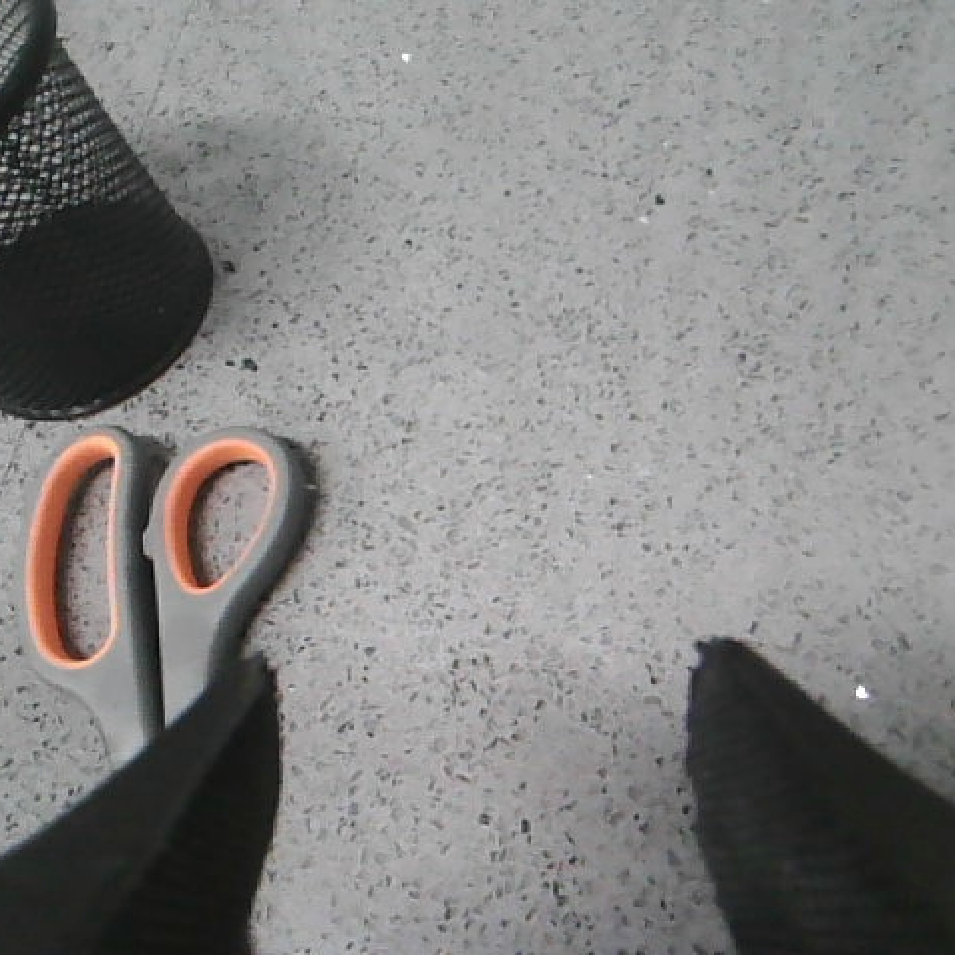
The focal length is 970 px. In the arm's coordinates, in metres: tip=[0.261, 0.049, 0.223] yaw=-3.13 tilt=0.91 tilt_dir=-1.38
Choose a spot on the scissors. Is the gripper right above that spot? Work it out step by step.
Scissors: at (176, 631)
Where the gripper would land: (608, 852)
Error right in the picture ≈ -0.098 m
Error up in the picture ≈ 0.054 m
Picture right, in the arm's axes = (cos(yaw), sin(yaw)) = (cos(-3.13), sin(-3.13)) = (-1.000, -0.012)
Picture up, in the arm's axes = (-sin(yaw), cos(yaw)) = (0.012, -1.000)
Move = error right × picture right + error up × picture up = -0.098 × (-1.000, -0.012) + 0.054 × (0.012, -1.000) = (0.099, -0.053) m
New position = tip + move = (0.261, 0.049) + (0.099, -0.053) = (0.360, -0.004) m
Length of the move = √(0.099² + (-0.053)²) = 0.112 m
Lined up (within 0.02 m)? 0.112 ≥ 0.02, so no
